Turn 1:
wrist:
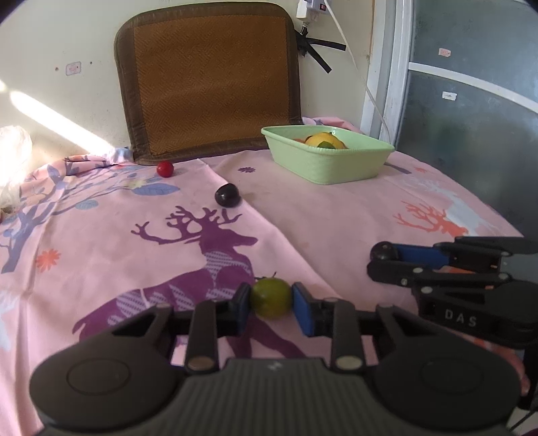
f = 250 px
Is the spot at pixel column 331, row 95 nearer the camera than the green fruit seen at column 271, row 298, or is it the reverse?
the green fruit seen at column 271, row 298

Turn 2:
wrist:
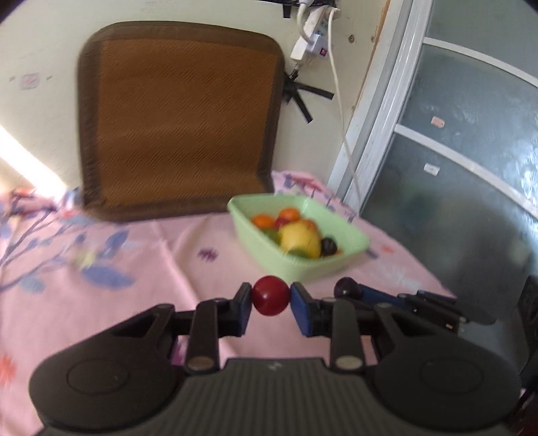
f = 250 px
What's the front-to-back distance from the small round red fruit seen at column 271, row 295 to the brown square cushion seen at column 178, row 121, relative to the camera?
0.237 meters

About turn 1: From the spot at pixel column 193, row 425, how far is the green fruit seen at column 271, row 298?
0.105 meters

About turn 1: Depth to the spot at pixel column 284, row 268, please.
0.190 meters

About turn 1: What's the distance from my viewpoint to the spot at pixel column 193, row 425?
0.037 meters

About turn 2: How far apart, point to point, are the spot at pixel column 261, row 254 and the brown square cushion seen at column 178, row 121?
0.271 meters

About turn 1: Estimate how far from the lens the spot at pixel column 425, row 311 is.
0.121 meters

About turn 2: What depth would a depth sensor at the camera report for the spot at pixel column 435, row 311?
0.181 meters

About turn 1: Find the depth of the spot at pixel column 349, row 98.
0.632 meters

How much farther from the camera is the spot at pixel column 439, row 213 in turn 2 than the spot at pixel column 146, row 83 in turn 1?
0.140 meters

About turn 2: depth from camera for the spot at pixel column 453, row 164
0.457 meters

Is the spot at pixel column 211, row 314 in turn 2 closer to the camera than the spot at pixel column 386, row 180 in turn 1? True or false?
true

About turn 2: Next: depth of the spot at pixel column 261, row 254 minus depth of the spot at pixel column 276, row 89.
-0.131 meters

